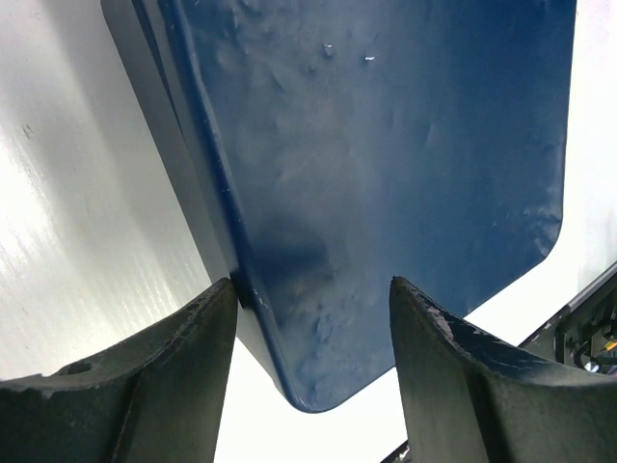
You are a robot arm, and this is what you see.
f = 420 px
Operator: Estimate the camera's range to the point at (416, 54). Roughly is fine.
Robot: The camera is 6 in from the point at (416, 54).
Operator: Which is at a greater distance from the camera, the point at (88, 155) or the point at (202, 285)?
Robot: the point at (202, 285)
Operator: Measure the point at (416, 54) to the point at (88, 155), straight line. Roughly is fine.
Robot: 5 in
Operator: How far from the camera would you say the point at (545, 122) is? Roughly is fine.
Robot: It's roughly 8 in from the lens.
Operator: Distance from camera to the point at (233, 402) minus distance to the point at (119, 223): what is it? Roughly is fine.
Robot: 2 in, approximately.
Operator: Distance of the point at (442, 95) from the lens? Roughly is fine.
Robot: Depth: 6 in.
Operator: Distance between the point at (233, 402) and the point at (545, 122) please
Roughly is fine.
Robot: Estimated: 8 in.
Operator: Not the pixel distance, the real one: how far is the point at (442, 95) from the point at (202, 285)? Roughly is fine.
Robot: About 5 in.
